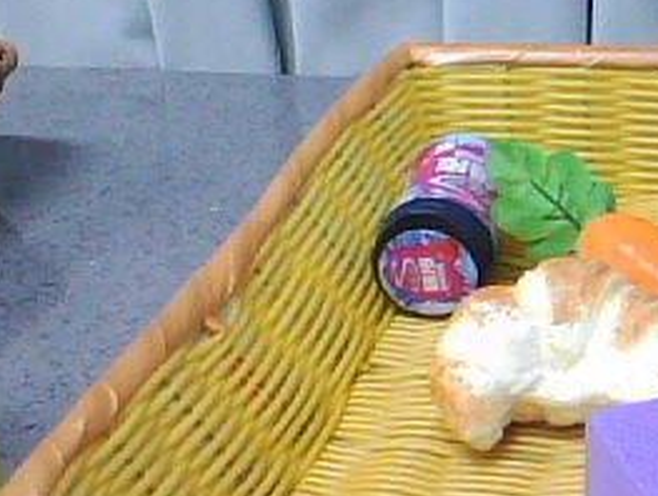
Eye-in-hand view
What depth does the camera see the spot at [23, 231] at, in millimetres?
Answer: Somewhere near 626mm.
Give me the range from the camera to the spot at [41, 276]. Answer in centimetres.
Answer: Estimated at 58cm.
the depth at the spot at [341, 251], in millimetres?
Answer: That's 495mm.
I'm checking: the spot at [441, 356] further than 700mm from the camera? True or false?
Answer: false
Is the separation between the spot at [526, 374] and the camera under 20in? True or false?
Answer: true
